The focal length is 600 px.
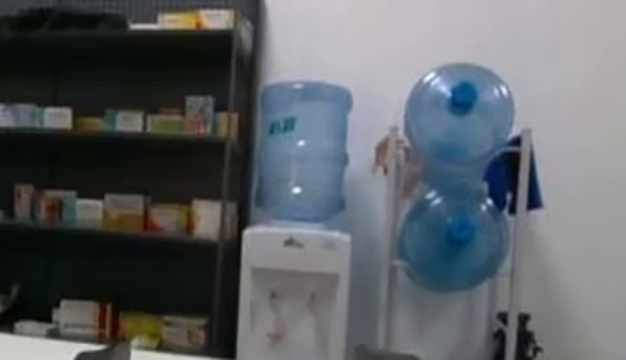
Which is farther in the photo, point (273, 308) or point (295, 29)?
point (295, 29)

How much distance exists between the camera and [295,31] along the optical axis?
6.518 ft

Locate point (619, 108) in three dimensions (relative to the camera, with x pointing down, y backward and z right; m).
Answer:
(-0.205, -1.924, 0.885)

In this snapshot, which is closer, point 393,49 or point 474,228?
point 474,228

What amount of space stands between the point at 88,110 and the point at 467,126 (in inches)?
49.12

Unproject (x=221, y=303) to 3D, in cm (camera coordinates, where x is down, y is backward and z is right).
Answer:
(40.4, -190.1, -30.1)

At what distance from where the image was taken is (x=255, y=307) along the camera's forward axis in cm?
161.2

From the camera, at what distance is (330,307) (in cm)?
160.8

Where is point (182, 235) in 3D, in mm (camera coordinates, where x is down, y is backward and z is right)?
(165, -1729, -392)

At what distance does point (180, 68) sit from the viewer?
1.976m

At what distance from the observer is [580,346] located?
6.289ft

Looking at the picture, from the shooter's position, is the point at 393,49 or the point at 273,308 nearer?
the point at 273,308

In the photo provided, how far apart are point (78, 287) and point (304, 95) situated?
1062mm

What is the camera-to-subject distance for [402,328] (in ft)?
6.370

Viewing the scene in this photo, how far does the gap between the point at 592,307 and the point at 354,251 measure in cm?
72.3

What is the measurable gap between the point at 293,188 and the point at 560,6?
97.7 centimetres

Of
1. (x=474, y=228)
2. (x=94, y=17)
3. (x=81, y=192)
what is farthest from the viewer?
(x=81, y=192)

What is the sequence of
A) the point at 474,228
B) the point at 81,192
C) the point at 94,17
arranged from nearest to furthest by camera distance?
1. the point at 474,228
2. the point at 94,17
3. the point at 81,192

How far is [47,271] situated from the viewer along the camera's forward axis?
2001 mm

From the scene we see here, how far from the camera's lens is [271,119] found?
1676mm

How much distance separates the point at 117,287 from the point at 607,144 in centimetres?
161.1

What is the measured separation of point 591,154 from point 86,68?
1.634m

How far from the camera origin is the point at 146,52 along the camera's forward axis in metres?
1.886
